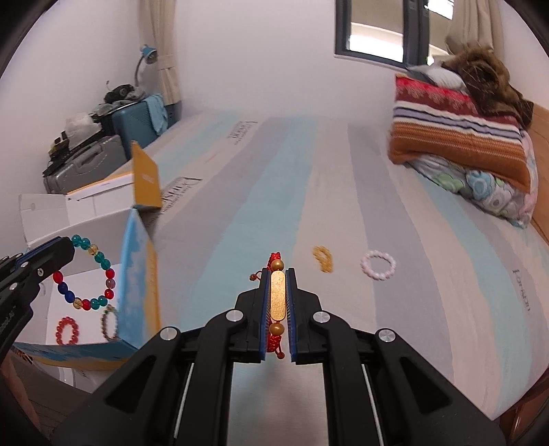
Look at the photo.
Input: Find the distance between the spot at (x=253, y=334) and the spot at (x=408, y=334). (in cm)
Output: 31.0 cm
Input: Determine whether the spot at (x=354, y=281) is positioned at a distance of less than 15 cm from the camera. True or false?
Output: False
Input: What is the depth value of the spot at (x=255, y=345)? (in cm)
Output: 6.3 cm
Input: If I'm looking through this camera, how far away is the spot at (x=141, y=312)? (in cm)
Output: 21.6 cm
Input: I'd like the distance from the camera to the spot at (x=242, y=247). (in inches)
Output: 15.6 in
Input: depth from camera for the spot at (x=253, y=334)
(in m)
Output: 0.068 m
